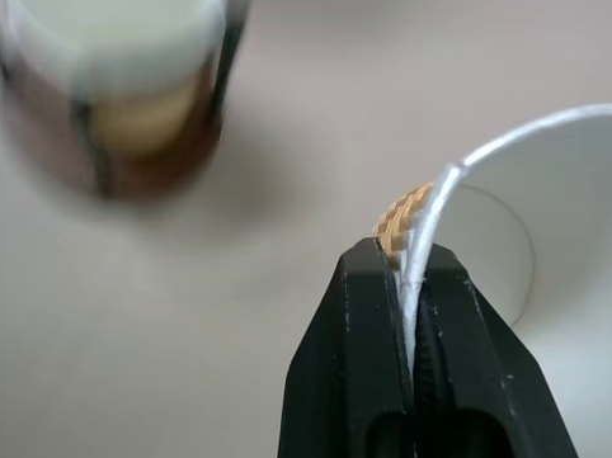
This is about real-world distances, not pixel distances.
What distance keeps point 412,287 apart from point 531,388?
1.9 centimetres

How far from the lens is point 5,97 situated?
0.247 meters

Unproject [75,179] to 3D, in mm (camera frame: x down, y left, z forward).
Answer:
(-25, 114, 254)

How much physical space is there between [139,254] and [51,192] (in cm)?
5.2

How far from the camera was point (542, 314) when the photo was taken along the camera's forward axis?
13.4 cm

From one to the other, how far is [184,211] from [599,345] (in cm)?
20.7

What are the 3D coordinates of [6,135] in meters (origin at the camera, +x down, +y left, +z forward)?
(-0.046, 0.144, 0.248)

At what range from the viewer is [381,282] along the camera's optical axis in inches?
2.75

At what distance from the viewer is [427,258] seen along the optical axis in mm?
70

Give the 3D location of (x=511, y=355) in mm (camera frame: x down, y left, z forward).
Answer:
(16, -26, 62)

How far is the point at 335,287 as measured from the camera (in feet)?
0.240

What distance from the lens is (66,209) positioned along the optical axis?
255mm

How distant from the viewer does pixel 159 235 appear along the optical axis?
268mm

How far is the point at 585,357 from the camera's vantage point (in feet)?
0.405

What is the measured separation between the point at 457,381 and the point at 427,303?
0.46 inches

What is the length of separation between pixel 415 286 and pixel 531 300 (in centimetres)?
8.4

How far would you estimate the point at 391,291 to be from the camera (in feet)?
0.227
